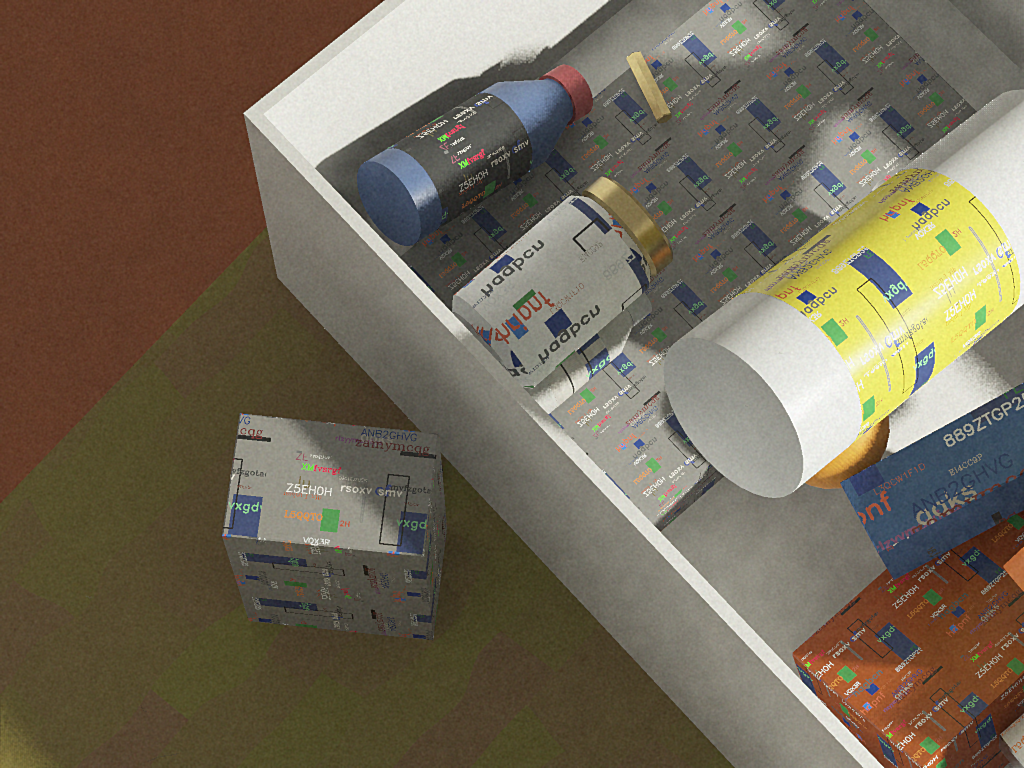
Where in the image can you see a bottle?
[469, 153]

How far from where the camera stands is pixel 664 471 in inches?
65.48

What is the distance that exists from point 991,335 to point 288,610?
0.414 m

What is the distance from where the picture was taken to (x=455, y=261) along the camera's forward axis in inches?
66.92

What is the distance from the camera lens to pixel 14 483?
8.730ft

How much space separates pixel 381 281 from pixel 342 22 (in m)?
1.269

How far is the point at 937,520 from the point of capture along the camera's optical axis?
5.251 ft

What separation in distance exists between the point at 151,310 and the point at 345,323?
3.396 ft

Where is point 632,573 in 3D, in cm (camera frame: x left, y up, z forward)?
(-5.9, -9.2, 155.5)

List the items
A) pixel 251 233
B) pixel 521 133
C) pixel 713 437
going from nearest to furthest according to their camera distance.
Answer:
pixel 713 437 < pixel 521 133 < pixel 251 233

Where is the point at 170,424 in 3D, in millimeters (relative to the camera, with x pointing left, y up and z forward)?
(186, -22, 1735)

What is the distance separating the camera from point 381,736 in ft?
5.501

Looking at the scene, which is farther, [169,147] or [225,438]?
[169,147]

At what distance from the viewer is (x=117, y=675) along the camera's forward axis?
1689 millimetres

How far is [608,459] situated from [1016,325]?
0.251 metres

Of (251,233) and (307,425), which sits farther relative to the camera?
(251,233)

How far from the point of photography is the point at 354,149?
5.510 feet

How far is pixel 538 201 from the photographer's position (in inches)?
67.36
